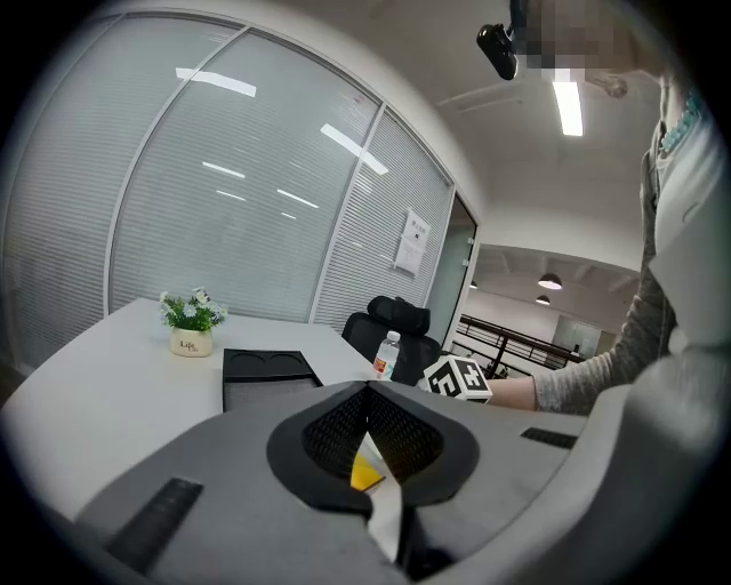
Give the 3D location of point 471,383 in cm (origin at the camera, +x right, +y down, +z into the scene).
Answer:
(14.0, 12.1, 19.5)

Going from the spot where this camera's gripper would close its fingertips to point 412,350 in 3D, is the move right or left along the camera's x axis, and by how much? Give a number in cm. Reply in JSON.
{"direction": "right", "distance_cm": 22.1}

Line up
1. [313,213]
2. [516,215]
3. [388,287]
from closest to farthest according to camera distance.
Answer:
1. [313,213]
2. [388,287]
3. [516,215]

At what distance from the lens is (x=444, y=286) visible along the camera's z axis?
8.013 feet

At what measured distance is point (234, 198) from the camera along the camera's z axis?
2.059 ft

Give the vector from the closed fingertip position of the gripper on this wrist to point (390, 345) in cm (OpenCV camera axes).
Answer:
(6.7, 11.8, 43.5)

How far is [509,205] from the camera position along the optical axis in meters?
1.969

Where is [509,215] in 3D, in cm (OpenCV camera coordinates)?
(209.3, -114.5, 196.8)

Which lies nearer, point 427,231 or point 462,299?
point 427,231

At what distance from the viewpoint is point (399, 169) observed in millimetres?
1162

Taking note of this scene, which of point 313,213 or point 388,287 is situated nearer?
point 313,213

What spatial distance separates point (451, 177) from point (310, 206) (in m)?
1.586

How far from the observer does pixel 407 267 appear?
1435 millimetres

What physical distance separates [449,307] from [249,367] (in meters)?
2.551

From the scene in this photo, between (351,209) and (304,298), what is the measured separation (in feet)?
2.030

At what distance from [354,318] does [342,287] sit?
0.230m

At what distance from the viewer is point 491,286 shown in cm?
390.9

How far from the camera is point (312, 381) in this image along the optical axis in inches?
14.65

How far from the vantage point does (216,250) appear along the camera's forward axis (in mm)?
638

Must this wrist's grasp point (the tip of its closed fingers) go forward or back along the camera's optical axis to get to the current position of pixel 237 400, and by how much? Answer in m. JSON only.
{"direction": "forward", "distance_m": 0.121}

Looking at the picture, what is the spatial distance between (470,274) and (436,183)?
1.439 m

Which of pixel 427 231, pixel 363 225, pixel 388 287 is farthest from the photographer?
pixel 427 231

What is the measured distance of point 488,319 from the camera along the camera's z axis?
4.133m

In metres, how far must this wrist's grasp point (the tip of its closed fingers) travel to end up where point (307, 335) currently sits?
0.768

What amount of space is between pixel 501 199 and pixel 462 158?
1.049m

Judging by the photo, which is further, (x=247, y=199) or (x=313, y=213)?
(x=313, y=213)

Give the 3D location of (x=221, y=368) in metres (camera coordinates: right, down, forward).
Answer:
(-0.396, 0.204, 0.362)
